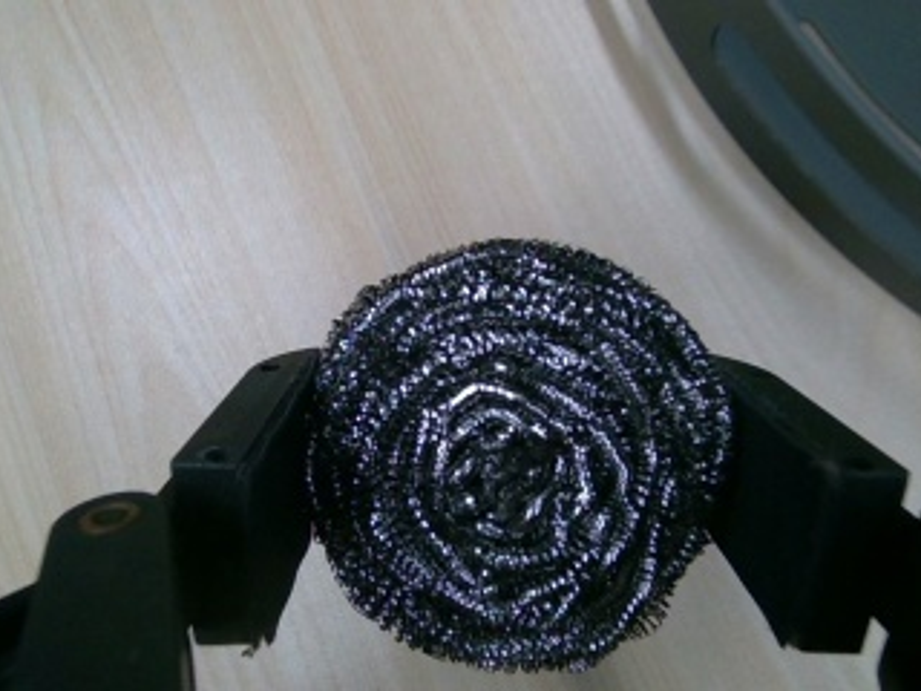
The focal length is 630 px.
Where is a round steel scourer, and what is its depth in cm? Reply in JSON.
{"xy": [522, 430], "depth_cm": 6.7}
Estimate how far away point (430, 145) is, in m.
0.171
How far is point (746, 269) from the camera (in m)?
0.164
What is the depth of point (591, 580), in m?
0.068
